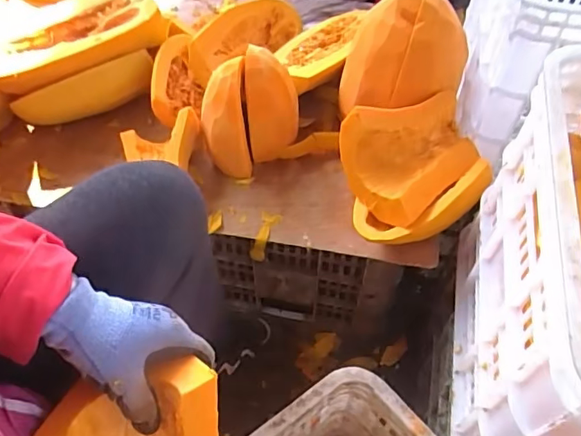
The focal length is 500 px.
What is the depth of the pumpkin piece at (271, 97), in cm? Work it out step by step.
Edge pixels: (259, 47), (270, 161)
Physical size ~ 16.3 cm
Size in the image = sqrt((270 - 259)**2 + (161 - 47)**2) = 115 px
Depth = focal length * physical size / size in the image = 500 * 16.3 / 115 = 70.9 cm
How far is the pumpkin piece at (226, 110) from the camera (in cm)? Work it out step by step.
Edge pixels: (226, 61), (235, 178)
Physical size ~ 16.4 cm
Size in the image = sqrt((235 - 226)**2 + (178 - 61)**2) = 117 px
Depth = focal length * physical size / size in the image = 500 * 16.4 / 117 = 70.1 cm
